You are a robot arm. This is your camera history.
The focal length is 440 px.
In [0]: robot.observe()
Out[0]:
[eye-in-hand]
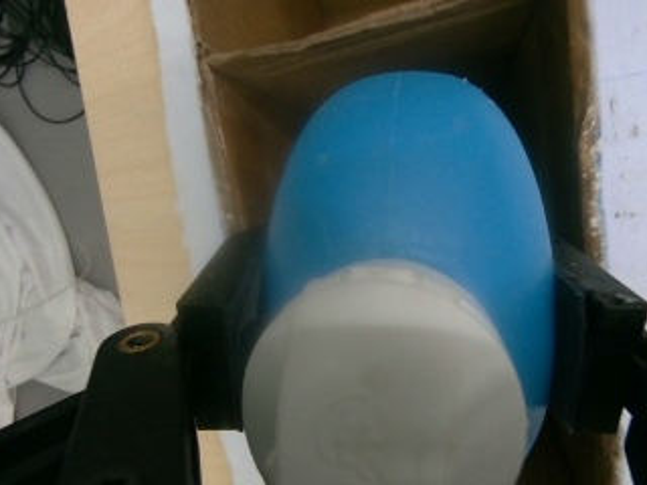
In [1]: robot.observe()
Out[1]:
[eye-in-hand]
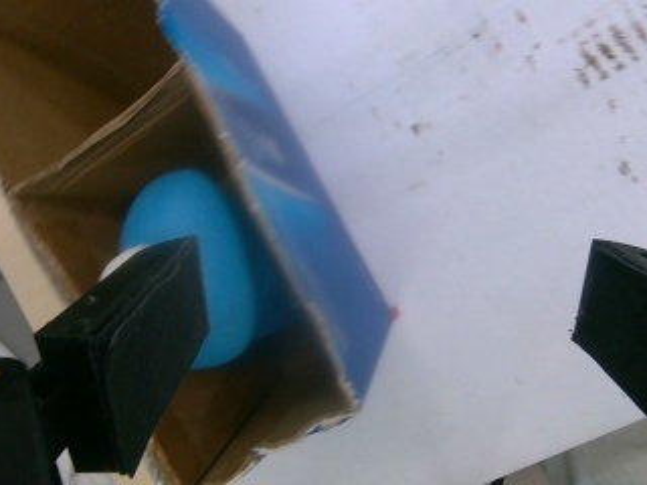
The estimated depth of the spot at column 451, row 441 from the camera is 32.3 centimetres.
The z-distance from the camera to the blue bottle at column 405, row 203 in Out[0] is 7.3 centimetres.
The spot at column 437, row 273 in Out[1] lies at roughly 31.6 centimetres from the camera.
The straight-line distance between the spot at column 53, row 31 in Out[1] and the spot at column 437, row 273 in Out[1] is 27.8 centimetres.
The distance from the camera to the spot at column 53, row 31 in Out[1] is 24.8 centimetres.
